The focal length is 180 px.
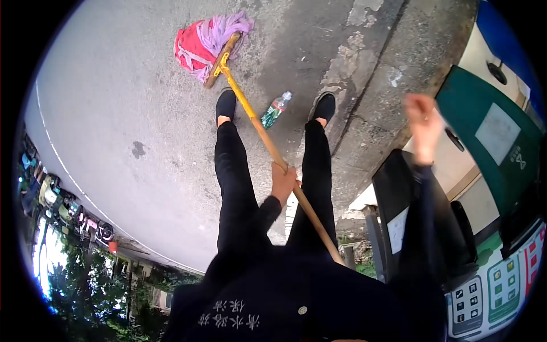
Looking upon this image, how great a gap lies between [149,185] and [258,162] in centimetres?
127.7

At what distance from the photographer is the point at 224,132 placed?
0.767 metres

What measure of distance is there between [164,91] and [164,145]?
42.9cm

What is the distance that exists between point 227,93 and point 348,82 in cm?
61.2

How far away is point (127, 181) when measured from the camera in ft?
4.472

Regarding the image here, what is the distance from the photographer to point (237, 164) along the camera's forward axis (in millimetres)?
657

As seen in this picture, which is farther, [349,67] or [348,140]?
[348,140]

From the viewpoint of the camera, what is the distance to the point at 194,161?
1142 millimetres

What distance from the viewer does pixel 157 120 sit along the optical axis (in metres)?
0.851

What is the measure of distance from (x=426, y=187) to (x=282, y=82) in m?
0.751

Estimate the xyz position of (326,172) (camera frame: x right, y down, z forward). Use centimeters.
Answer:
(13.8, -1.8, 58.4)

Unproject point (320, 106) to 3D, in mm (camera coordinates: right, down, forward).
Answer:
(176, -361, 815)

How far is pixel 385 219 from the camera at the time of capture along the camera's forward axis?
916mm

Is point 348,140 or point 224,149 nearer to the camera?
point 224,149

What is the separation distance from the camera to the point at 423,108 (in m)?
0.251

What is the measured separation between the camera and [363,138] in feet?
3.016

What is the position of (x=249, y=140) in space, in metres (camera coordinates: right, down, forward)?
(-0.215, -0.224, 1.012)

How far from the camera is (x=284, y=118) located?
913 millimetres

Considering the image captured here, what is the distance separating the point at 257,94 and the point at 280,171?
20.83 inches

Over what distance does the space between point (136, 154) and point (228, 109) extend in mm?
1009
